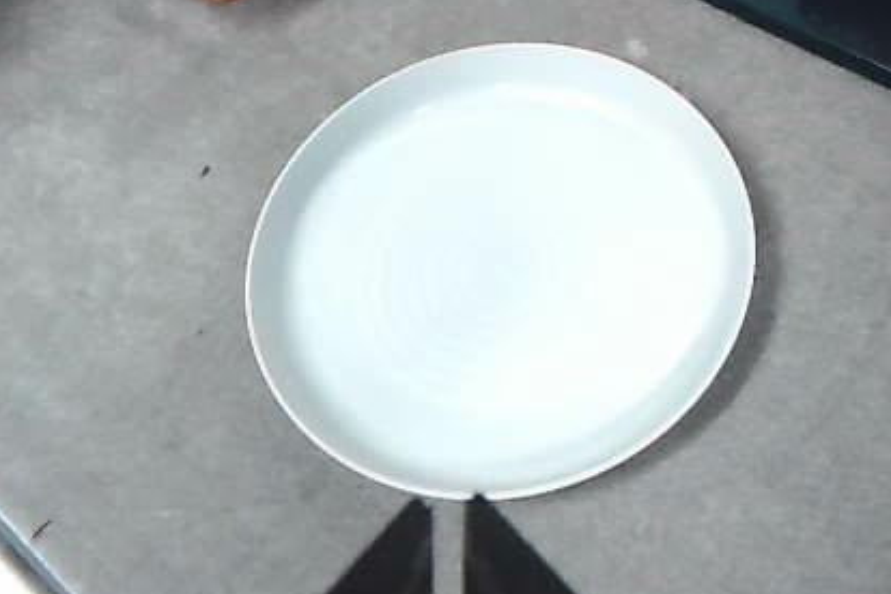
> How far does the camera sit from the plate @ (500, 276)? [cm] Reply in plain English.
The distance from the camera to the plate @ (500, 276) is 36.3 cm.
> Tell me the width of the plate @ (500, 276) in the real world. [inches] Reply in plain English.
The plate @ (500, 276) has a width of 7.3 in.
